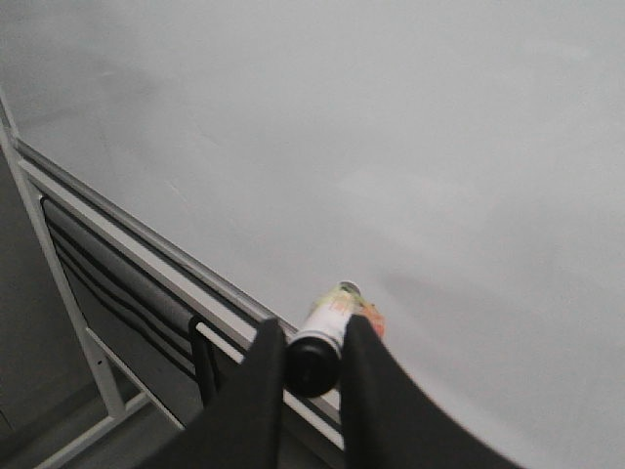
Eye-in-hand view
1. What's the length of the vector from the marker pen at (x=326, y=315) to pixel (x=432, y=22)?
Estimated: 5.7 inches.
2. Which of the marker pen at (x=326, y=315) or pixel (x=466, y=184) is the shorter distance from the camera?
Pretty sure it's the marker pen at (x=326, y=315).
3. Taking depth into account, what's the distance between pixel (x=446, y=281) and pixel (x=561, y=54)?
Straight line: 5.0 inches.
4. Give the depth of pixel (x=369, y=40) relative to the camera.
It's 9.2 inches away.
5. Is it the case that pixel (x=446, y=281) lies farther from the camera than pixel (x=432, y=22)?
Yes.
